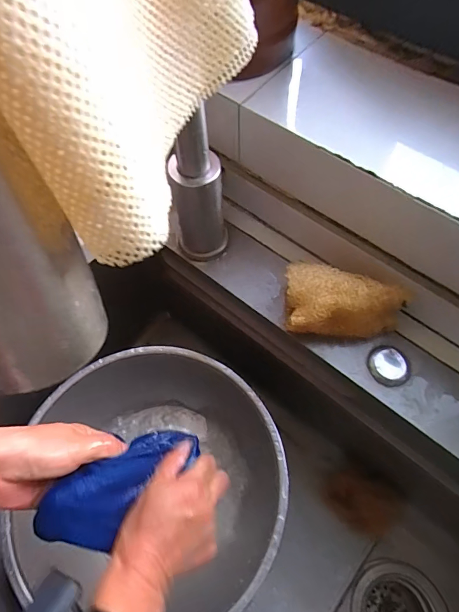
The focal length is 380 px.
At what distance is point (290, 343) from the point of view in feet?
1.255

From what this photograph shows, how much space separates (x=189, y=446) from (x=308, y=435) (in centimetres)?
22.2

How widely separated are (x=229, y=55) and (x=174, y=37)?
0.085ft

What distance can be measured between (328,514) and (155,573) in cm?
26.6

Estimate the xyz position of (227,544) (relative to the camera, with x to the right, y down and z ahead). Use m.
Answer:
(-0.002, 0.287, 0.462)

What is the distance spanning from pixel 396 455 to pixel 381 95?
42.9 centimetres

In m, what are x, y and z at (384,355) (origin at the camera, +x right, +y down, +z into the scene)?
(0.147, 0.047, 0.364)

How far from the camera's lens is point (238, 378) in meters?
0.450

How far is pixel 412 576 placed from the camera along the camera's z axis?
0.470m

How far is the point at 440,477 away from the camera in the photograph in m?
0.358

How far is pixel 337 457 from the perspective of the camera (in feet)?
1.678

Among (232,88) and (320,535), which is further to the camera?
(320,535)

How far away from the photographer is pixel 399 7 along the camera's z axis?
36.0 centimetres

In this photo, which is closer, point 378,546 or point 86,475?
point 86,475

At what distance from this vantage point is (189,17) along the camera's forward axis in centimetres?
13.2

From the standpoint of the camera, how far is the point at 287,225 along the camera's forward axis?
419mm

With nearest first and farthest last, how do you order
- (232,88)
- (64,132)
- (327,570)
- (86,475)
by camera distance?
(64,132) → (86,475) → (232,88) → (327,570)

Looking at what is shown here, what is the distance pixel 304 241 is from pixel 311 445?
286mm

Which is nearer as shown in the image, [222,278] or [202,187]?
[202,187]

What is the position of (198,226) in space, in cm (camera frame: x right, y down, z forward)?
(-3.1, -7.9, 37.8)

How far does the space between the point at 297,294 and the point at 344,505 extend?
0.300 metres

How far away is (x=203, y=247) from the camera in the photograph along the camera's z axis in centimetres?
40.2

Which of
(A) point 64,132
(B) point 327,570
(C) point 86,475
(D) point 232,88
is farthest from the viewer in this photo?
(B) point 327,570
